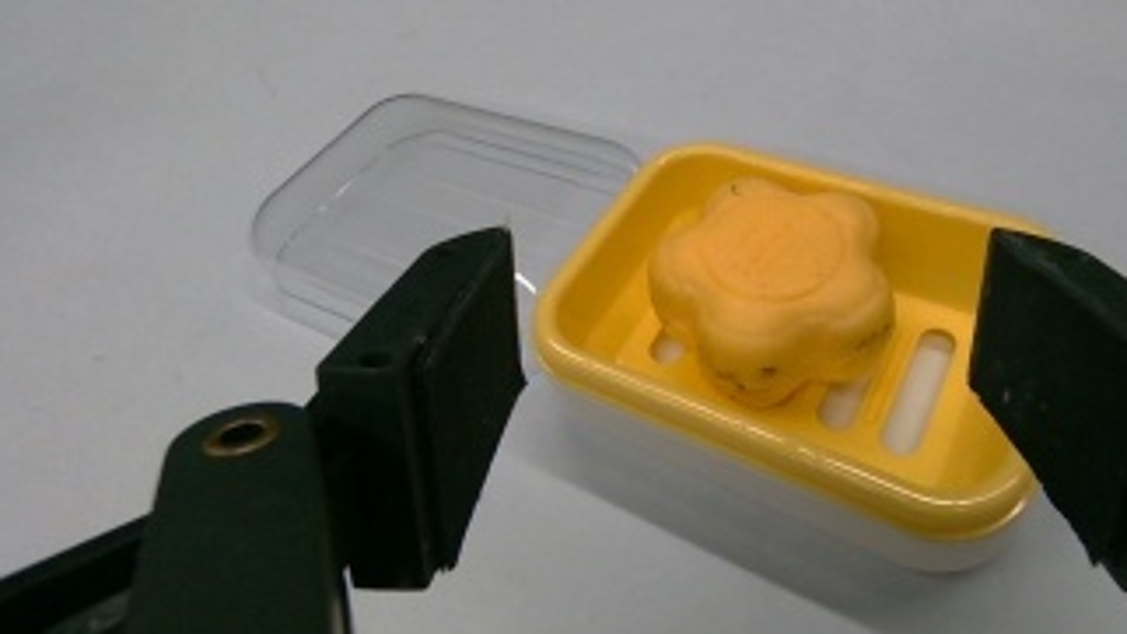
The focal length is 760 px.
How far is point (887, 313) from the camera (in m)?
0.187
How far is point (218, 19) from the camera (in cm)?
42.7
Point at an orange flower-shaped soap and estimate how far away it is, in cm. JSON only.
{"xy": [771, 295], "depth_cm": 18.6}
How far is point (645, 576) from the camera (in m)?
0.190
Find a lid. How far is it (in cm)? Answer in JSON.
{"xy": [442, 169], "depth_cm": 30.9}
